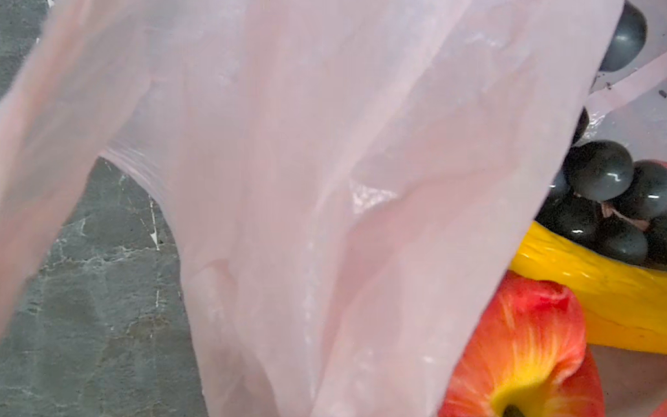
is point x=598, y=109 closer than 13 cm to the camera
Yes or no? no
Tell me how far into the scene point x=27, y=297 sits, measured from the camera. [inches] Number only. 6.0
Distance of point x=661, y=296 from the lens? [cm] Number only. 13.3
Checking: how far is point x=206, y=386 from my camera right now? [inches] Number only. 5.7
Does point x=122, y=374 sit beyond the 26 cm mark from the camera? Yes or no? no
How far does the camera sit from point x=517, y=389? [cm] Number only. 9.6
